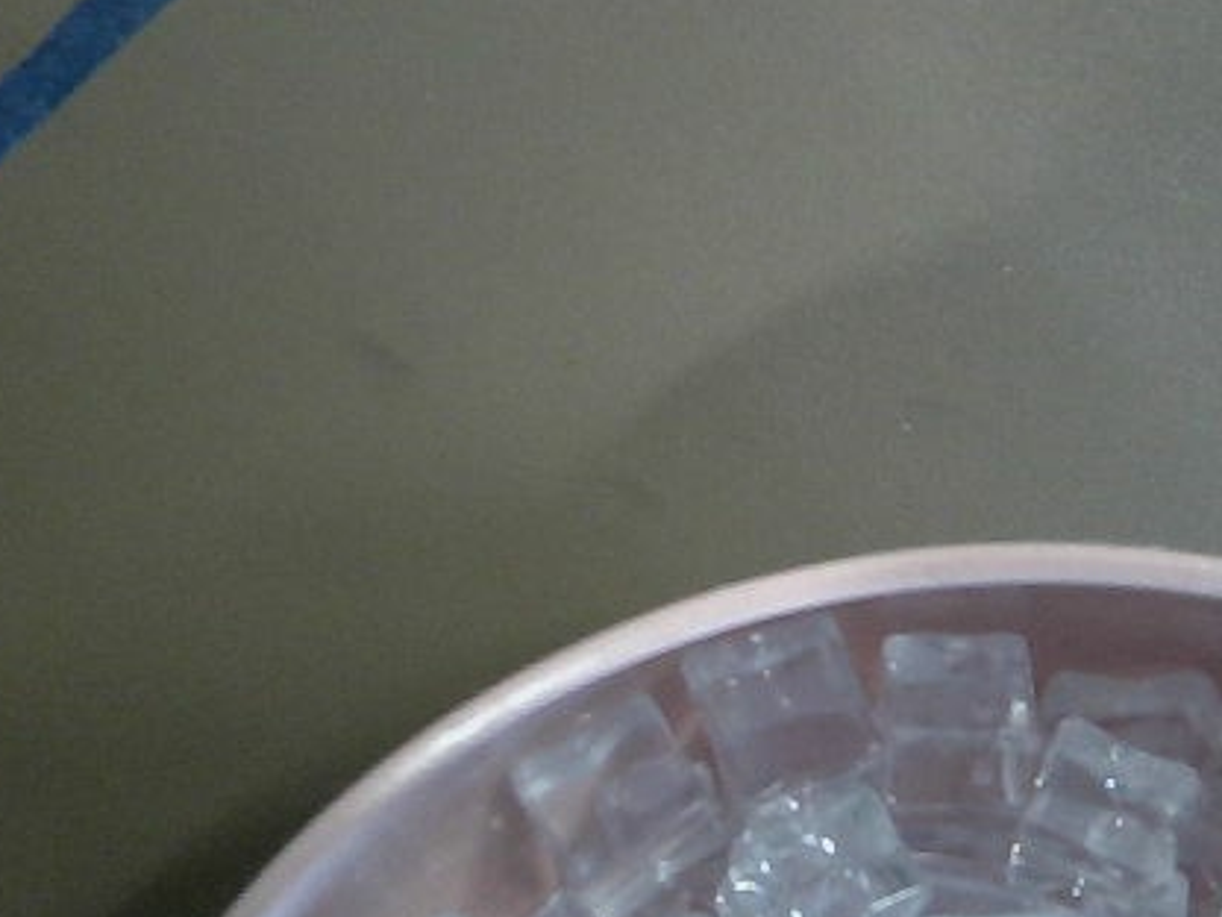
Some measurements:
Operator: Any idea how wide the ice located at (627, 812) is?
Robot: 24 millimeters.
